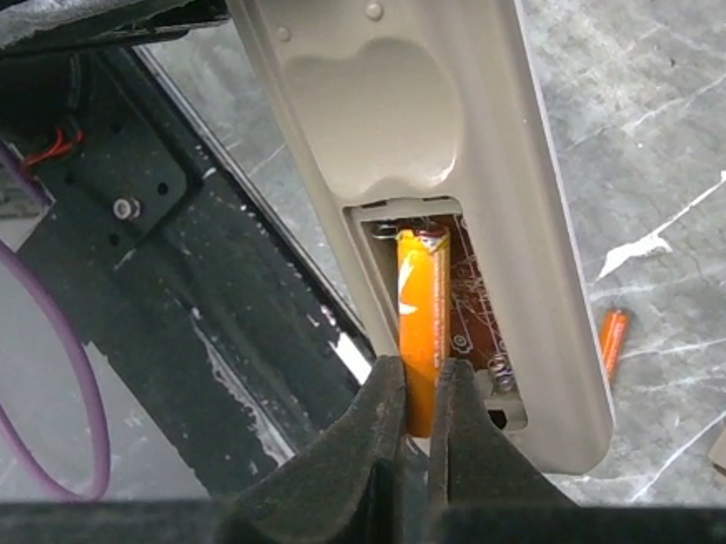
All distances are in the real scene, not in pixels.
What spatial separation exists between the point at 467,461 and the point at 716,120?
0.251m

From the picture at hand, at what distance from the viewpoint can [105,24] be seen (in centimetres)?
11.6

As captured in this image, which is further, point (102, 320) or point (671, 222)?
point (102, 320)

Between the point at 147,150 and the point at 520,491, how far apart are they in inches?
12.99

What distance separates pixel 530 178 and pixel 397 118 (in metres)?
0.024

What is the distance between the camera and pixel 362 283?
145 mm

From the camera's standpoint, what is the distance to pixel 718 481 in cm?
29.7

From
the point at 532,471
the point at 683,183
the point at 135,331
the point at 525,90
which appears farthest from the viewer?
the point at 135,331

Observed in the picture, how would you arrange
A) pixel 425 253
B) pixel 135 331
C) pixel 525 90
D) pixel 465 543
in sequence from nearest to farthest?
pixel 465 543 < pixel 525 90 < pixel 425 253 < pixel 135 331

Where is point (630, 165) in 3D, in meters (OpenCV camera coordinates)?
(0.114, -0.046, 0.297)

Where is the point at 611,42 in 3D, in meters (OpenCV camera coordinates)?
(0.105, -0.097, 0.295)

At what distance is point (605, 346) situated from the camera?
30.0cm

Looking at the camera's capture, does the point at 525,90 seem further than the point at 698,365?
No

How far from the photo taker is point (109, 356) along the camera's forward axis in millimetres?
404

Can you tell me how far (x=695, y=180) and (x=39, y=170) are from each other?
0.325 metres

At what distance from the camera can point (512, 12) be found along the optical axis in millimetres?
109

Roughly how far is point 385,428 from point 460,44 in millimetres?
59

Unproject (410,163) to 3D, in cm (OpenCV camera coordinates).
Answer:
(0.8, -1.9, 12.4)

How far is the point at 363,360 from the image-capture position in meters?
0.354

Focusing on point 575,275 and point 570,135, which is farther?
point 570,135

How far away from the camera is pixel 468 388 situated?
11.8 cm

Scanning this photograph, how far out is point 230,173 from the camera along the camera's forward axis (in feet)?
1.215

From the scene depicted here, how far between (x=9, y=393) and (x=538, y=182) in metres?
0.399
